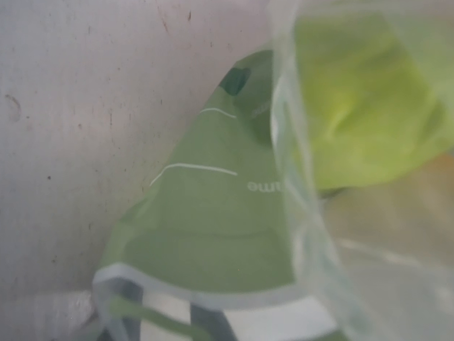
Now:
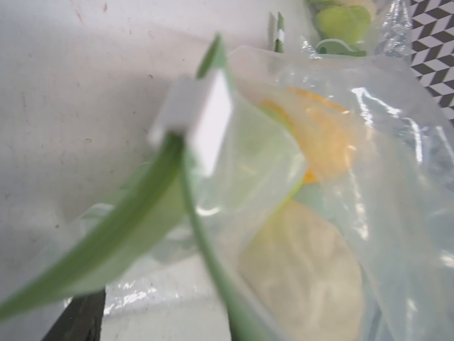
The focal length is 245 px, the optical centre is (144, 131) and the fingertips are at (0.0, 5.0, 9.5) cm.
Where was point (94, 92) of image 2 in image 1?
[175, 111]
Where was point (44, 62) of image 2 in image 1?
[131, 76]
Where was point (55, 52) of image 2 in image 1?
[142, 65]
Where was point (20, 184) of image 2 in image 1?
[103, 212]
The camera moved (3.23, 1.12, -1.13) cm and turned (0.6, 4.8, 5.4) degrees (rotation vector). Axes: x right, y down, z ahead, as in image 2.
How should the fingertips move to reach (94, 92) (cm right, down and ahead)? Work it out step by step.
Same point in image 1: (175, 111)
Lens distortion: small
Without the rotation = (175, 111) rotated by (-0.6, -4.8, -5.4) degrees = (152, 112)
Disparity in x = 152 - 94 = 58 px
Pixels from centre = 152 - 144 = 8 px
Depth = (focal length · move right - pixels from centre · move ahead) / disparity = (245 · 3.23 - 8 · (-1.13)) / 58 = (791.35 - (-9.04)) / 58 = 800.39 / 58 = 13.8 cm
Right of the camera = (x - centre x) · depth / focal length = (94 - 144) · 13.8 / 245 = -2.8 cm
Down from the camera = (y - centre y) · depth / focal length = (92 - 131) · 13.8 / 245 = -2.2 cm
Offset = (right, down, depth) - fingertips = (-2.8, -2.2, 13.8) - (0.0, 5.0, 9.5) = (-2.8, -7.2, 4.3) cm
Would closing now pinch that exact spot? no
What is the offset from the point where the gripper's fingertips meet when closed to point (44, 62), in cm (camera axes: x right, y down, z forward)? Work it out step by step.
Same point in image 1: (131, 76)
Lens distortion: small
Without the rotation = (131, 76) rotated by (-0.6, -4.8, -5.4) degrees = (105, 81)
Disparity in x = 105 - 44 = 61 px
Pixels from centre = 105 - 144 = -39 px
Depth = (focal length · move right - pixels from centre · move ahead) / disparity = (245 · 3.23 - (-39) · (-1.13)) / 61 = (791.35 - 44.07) / 61 = 747.28 / 61 = 12.3 cm
Right of the camera ≈ -5.0 cm
Down from the camera ≈ -3.2 cm
Offset = (right, down, depth) - fingertips = (-5.0, -3.2, 12.3) - (0.0, 5.0, 9.5) = (-5.0, -8.2, 2.8) cm
Would closing now pinch that exact spot? no
